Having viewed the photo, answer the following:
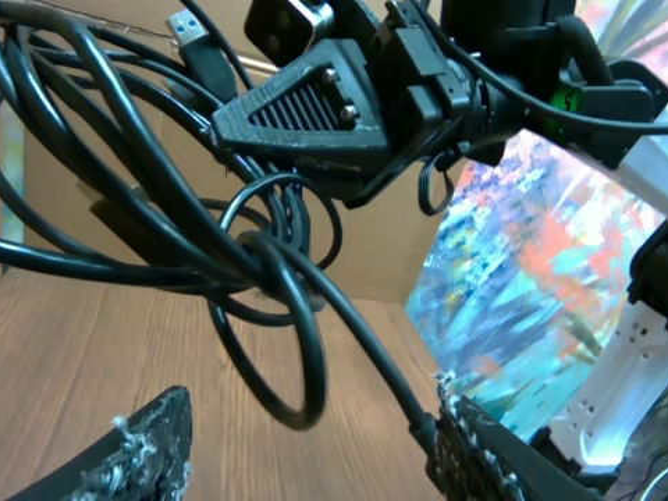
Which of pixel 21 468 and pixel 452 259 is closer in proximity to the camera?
pixel 21 468

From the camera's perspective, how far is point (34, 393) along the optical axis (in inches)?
22.76

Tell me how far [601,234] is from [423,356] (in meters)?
0.601

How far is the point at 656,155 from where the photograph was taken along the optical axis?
0.320 meters

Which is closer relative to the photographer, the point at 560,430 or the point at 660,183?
the point at 660,183

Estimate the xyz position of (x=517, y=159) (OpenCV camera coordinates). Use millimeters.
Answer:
(400, -200, 1000)

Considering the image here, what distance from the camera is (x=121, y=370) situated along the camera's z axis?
65.5 centimetres

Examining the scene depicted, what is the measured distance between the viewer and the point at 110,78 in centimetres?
9.7

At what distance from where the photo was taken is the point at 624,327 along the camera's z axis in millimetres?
455

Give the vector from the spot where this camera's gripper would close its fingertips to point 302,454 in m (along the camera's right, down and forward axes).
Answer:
(-0.040, 0.246, 0.522)

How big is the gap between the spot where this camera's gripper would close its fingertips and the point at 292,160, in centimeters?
13.2

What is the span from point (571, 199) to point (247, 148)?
1076 millimetres

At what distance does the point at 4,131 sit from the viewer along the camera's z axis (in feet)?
2.275

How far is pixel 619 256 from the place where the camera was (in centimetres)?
120.3

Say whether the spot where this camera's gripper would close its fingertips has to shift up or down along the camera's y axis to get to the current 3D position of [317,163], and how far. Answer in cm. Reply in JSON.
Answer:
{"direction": "up", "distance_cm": 7.3}

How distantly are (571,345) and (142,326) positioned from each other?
3.829ft

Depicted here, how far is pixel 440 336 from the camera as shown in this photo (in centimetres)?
119.8

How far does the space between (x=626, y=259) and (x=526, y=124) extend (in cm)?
113.3

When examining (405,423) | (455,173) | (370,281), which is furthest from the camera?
(370,281)

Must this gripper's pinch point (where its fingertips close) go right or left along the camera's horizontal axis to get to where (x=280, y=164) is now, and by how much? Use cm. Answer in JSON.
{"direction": "left", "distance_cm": 2.1}

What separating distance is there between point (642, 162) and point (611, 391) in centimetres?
25.6

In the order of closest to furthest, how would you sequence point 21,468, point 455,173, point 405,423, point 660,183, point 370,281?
point 660,183 < point 21,468 < point 405,423 < point 455,173 < point 370,281

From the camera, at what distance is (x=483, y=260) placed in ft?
3.647

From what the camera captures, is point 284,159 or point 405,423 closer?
point 284,159

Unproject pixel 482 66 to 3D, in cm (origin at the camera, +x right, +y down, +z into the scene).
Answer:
(8.3, -10.3, 25.5)

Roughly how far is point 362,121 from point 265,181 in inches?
2.41

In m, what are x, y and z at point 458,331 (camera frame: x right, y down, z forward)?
(0.329, 0.216, 1.206)
